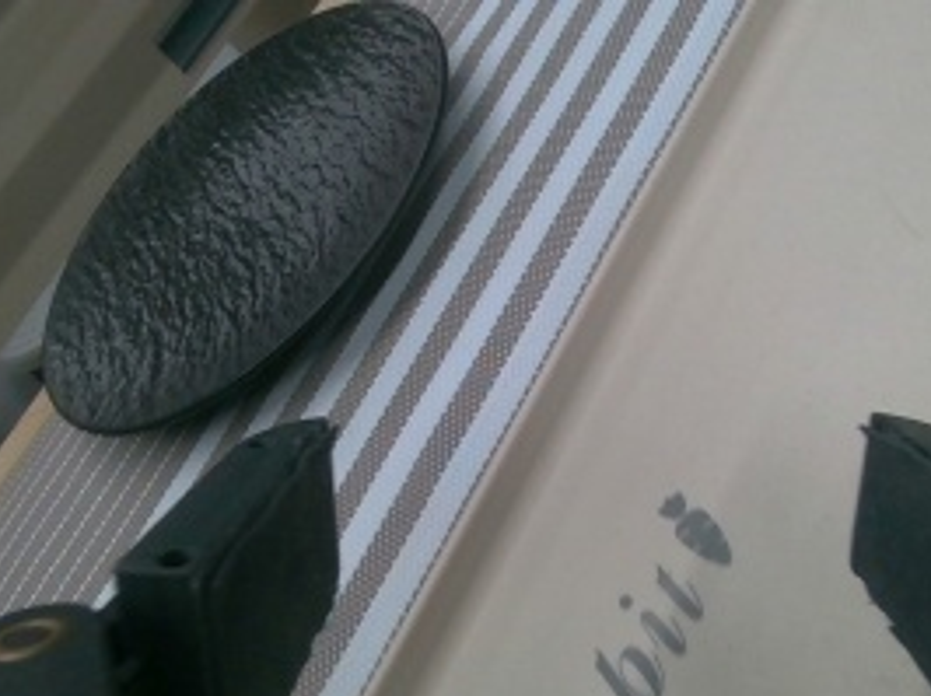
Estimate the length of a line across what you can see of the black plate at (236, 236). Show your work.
Physical span ≈ 19.7 cm
Edges: (53, 400), (442, 47)
Span in pixels = √((442 - 53)² + (400 - 47)²) = 525 px
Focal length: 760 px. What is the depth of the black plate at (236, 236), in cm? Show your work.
Depth = focal length · physical span / span in pixels = 760 · 19.7 / 525 = 28.5 cm
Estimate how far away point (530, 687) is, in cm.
16.2
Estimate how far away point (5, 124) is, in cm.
113.2
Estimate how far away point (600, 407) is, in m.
0.188
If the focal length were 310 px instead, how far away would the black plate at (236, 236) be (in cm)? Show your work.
Depth = focal length · physical span / span in pixels = 310 · 19.7 / 525 = 11.6 cm
